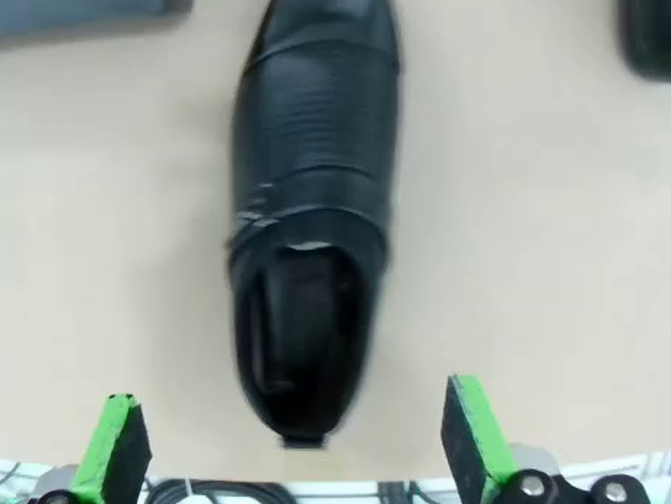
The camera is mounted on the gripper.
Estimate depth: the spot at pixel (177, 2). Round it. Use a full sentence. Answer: The range from the camera to the spot at pixel (177, 2) is 27 cm.
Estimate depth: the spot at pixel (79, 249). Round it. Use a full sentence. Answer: The range from the camera to the spot at pixel (79, 249) is 31 cm.
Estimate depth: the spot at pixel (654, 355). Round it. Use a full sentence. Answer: The range from the camera to the spot at pixel (654, 355) is 36 cm.
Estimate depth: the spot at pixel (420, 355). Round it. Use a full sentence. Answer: The range from the camera to the spot at pixel (420, 355) is 34 cm.
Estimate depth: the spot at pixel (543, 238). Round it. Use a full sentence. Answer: The range from the camera to the spot at pixel (543, 238) is 33 cm.
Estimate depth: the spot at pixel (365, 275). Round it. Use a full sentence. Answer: The range from the camera to the spot at pixel (365, 275) is 23 cm.
